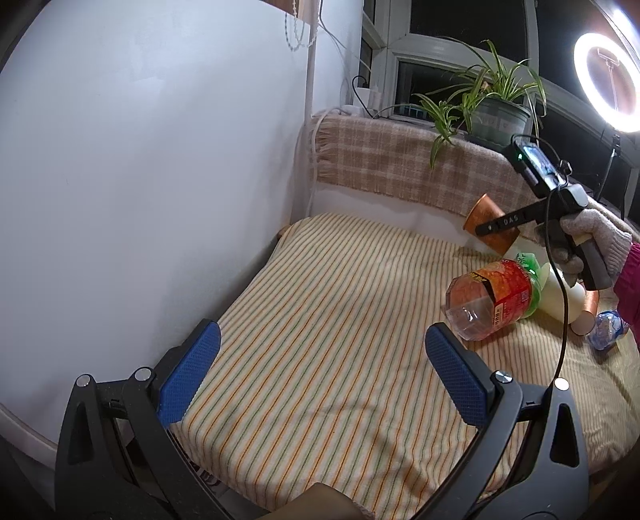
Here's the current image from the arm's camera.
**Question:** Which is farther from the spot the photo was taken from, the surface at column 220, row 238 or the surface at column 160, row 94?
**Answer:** surface at column 220, row 238

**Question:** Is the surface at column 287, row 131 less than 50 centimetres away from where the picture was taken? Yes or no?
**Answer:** Yes.

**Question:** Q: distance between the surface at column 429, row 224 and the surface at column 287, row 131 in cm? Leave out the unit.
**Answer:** 31

